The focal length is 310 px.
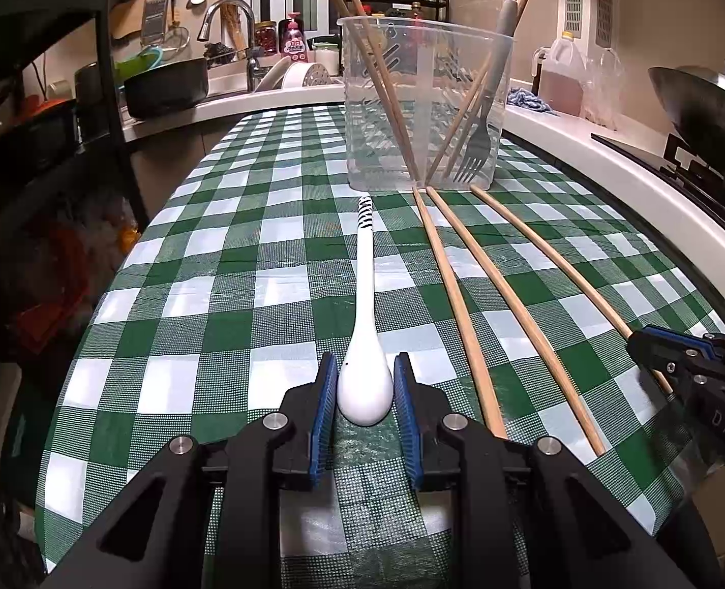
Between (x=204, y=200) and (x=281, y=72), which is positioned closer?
(x=204, y=200)

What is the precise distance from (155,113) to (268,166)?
0.48 m

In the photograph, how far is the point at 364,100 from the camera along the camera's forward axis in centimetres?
21.2

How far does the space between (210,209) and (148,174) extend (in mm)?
613

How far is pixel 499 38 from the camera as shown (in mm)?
171

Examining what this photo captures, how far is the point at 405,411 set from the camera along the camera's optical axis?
0.09 metres

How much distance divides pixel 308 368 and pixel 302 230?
112mm

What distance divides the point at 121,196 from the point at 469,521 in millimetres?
905

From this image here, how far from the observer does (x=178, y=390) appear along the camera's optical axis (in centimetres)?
11.8

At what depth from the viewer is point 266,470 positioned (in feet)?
0.20

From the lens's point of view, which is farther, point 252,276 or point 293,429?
point 252,276

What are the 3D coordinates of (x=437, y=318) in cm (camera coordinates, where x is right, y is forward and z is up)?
(3.7, 15.2, -1.2)

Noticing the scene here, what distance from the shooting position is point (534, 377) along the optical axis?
0.401 ft

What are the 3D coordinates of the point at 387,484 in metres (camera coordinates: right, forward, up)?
(0.008, 0.094, -0.066)

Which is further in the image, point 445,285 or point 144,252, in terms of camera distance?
point 144,252

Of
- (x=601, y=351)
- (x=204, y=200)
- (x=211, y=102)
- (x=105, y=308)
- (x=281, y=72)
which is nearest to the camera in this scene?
(x=601, y=351)

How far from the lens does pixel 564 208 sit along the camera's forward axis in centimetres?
25.2

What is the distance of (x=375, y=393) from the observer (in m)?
0.11

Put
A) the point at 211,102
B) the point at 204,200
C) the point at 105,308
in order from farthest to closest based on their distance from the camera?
the point at 211,102
the point at 204,200
the point at 105,308

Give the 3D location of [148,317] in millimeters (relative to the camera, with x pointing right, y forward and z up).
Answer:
(-123, 150, -14)

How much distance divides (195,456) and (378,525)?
0.06 meters

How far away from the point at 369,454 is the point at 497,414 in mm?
51

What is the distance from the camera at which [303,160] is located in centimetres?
32.7
